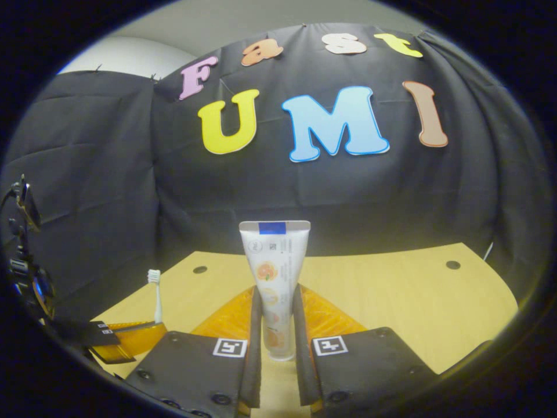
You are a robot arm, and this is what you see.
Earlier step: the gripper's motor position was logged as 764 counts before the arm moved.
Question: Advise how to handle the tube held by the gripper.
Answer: Hold it firmly enough to stop it slipping, but gently enough not to squeeze out its contents.

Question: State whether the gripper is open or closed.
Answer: Closed around a tube

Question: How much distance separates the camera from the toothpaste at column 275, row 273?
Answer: 11.9 centimetres

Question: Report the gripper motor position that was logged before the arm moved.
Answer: The logged gripper motor position was 764 counts.

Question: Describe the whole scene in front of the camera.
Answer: A gripper with dark fingers and black-and-white markers holds a white tube upright in front of a light wooden table. To the left, a white toothbrush is held upright by another gripper-like device. Behind the table hangs a black cloth with colourful letters spelling "Fast UMI".

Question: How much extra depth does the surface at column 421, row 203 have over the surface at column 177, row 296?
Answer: 9.2 centimetres

